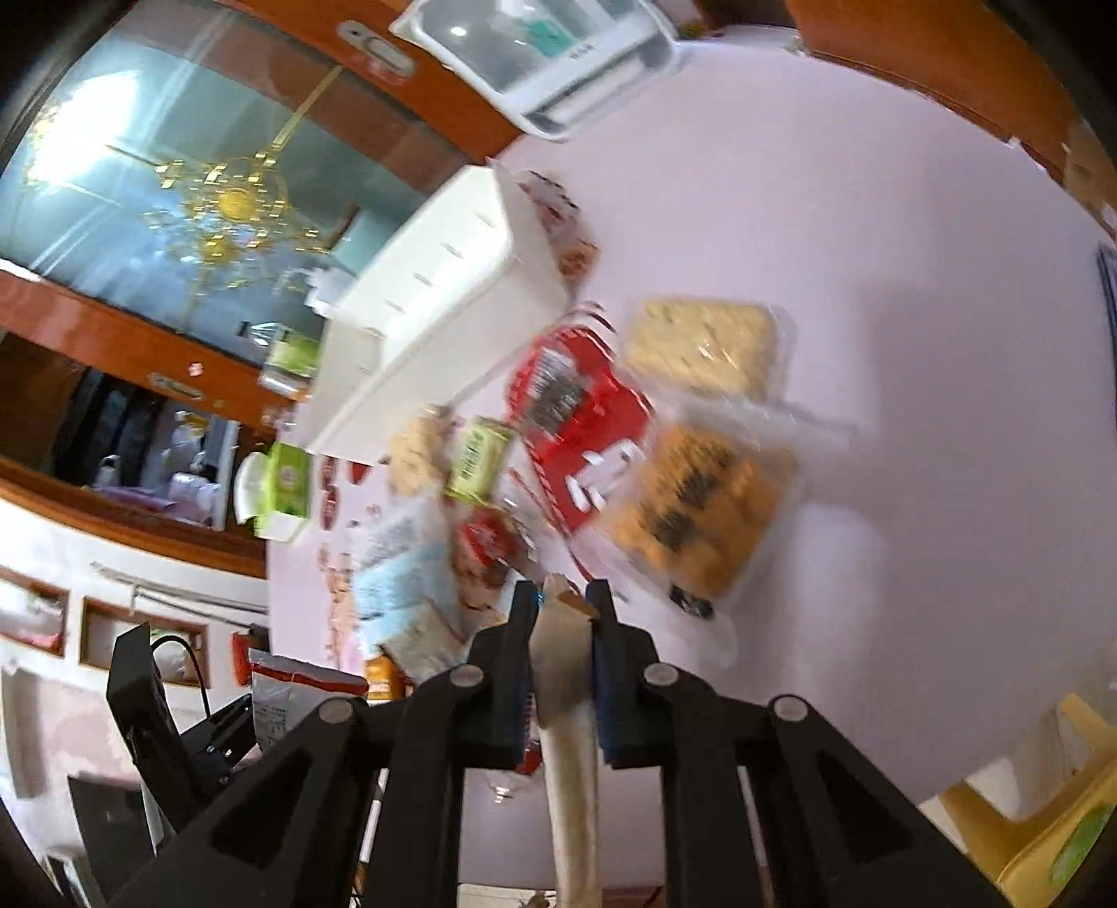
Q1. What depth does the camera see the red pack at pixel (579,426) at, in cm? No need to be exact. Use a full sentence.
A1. Looking through the camera, the red pack at pixel (579,426) is about 29 centimetres away.

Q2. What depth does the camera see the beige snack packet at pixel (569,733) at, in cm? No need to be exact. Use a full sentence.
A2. Looking through the camera, the beige snack packet at pixel (569,733) is about 9 centimetres away.

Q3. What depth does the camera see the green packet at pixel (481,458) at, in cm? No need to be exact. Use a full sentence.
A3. Looking through the camera, the green packet at pixel (481,458) is about 33 centimetres away.

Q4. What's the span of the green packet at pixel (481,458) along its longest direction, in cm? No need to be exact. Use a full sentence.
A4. Along its longest axis, the green packet at pixel (481,458) measures 7 centimetres.

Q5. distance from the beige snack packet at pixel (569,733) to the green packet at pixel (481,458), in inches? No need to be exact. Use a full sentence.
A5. Taking depth into account, the beige snack packet at pixel (569,733) and the green packet at pixel (481,458) are 10 inches apart.

